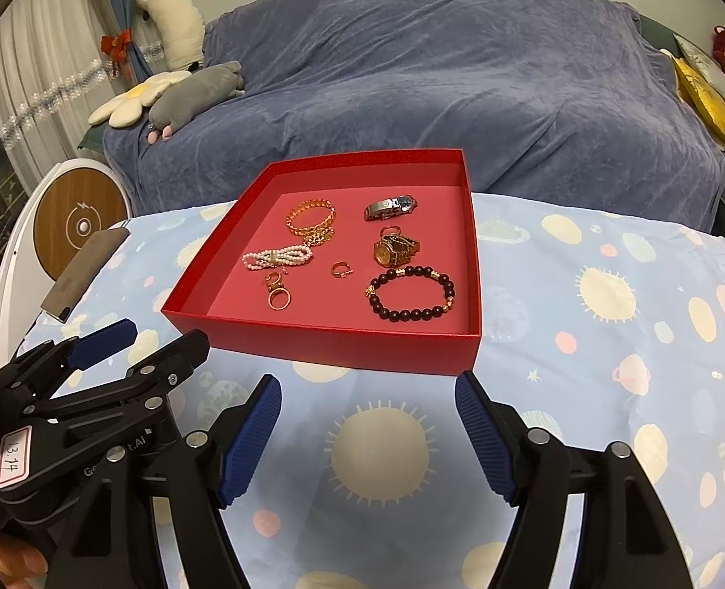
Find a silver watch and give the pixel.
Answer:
(389,206)

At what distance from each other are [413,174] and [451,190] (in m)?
0.048

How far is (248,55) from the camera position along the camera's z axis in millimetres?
1011

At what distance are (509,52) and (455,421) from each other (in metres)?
1.111

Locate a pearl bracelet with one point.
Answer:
(277,258)

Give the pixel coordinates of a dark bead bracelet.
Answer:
[411, 294]

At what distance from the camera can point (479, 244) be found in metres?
0.267

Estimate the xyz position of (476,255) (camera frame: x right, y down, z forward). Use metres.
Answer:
(0.074, -0.026, 0.191)

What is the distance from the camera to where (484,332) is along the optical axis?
20.9cm

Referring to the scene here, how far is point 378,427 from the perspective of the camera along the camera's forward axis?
18.0cm

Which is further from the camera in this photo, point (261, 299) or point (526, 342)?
point (261, 299)

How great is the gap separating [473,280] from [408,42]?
3.347 ft

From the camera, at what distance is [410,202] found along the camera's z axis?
12.25 inches

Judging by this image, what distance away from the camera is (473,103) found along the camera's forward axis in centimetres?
58.5

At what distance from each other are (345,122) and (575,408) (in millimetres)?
742

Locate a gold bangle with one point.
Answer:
(311,216)

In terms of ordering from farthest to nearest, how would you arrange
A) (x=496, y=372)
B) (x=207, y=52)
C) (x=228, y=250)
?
(x=207, y=52)
(x=228, y=250)
(x=496, y=372)

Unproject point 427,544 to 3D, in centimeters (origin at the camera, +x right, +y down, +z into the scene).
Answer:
(3.6, 14.0, 12.7)

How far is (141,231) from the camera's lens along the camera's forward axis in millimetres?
423

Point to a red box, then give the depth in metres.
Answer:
(326, 342), 0.187 metres

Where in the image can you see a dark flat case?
(86,275)

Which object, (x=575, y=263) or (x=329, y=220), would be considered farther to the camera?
(x=329, y=220)

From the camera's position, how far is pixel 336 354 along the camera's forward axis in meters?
0.197
